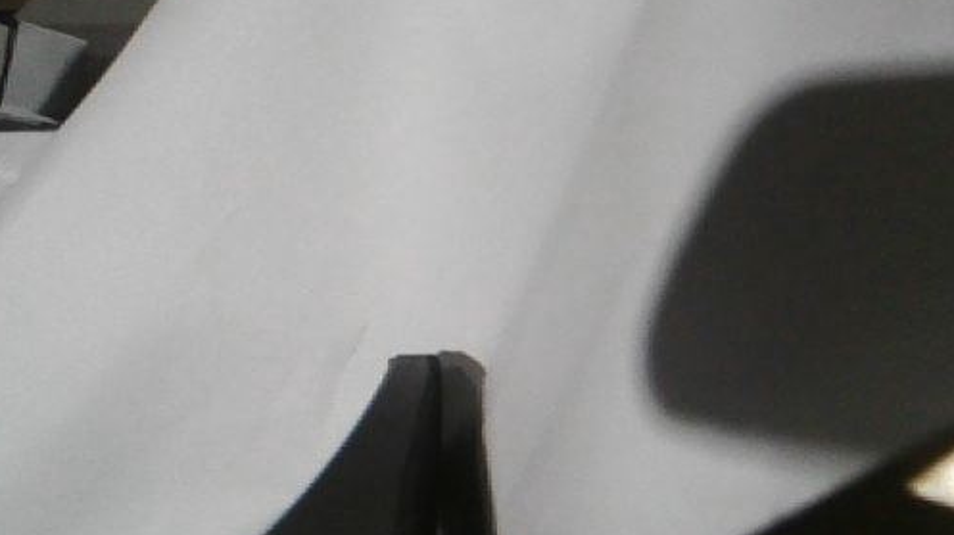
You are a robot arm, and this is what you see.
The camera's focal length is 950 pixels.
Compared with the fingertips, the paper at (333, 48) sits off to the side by 2.3cm to the left.
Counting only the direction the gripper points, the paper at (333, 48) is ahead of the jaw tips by 6.3cm.
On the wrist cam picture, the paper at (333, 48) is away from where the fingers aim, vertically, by 3.5cm up.
